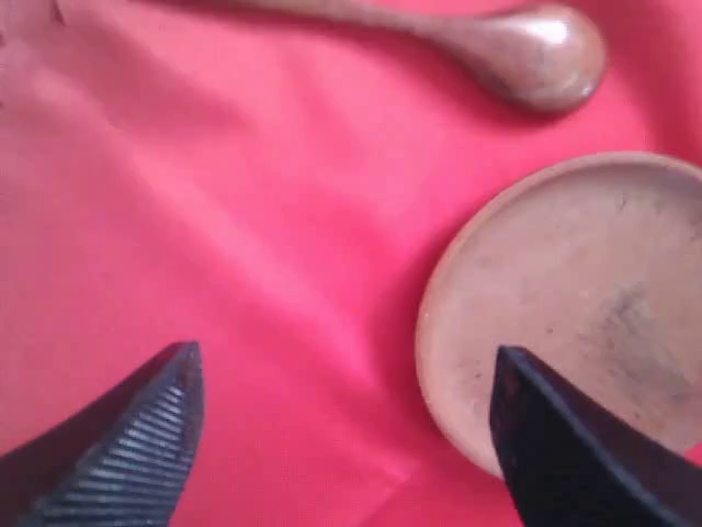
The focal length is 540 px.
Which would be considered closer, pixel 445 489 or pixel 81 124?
pixel 81 124

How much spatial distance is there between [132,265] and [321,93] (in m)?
0.10

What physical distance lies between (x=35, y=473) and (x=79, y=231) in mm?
150

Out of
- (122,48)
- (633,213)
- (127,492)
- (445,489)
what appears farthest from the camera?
(445,489)

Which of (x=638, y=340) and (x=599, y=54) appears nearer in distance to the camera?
(x=599, y=54)

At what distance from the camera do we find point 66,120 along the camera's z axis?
0.19 meters

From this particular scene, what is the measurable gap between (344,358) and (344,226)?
56 millimetres

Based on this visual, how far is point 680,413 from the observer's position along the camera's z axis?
0.785ft

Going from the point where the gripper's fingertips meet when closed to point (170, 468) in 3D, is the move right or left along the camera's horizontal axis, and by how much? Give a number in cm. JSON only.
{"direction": "left", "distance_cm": 3.4}

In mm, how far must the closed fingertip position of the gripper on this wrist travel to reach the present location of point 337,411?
118

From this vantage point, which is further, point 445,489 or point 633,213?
point 445,489

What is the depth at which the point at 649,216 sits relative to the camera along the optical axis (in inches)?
8.56

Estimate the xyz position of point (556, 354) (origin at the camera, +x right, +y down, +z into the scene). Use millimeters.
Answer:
(89, 49, 232)

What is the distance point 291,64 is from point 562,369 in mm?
169

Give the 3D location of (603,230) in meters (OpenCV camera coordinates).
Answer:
(0.101, -0.004, 0.217)

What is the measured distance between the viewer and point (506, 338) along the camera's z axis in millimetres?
225

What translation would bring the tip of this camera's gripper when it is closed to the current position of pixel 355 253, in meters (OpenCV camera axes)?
(0.001, -0.026, 0.096)

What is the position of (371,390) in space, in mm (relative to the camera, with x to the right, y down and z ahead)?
(9, 64, 229)

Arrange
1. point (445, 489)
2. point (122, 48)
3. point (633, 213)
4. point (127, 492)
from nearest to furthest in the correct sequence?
point (127, 492) → point (122, 48) → point (633, 213) → point (445, 489)

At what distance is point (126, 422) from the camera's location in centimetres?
8.3

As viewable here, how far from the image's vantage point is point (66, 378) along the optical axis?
8.44 inches

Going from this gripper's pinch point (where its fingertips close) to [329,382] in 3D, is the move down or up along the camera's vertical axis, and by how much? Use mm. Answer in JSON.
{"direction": "down", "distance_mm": 28}

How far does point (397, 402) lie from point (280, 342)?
0.06 m

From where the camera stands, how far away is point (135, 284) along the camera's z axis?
208mm

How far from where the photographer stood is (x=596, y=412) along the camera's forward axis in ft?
0.29

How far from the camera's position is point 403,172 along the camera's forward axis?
0.21m
